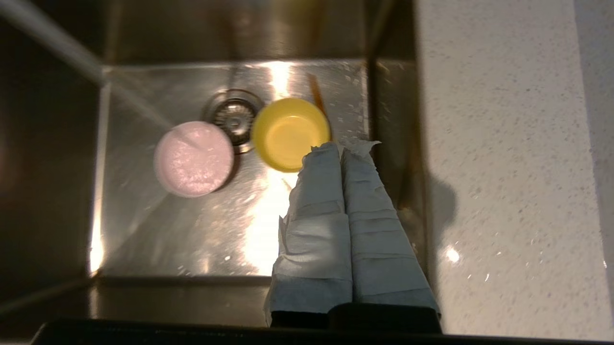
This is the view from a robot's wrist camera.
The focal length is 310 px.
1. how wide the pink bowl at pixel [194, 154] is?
about 12.5 cm
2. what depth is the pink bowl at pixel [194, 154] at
about 49.3 cm
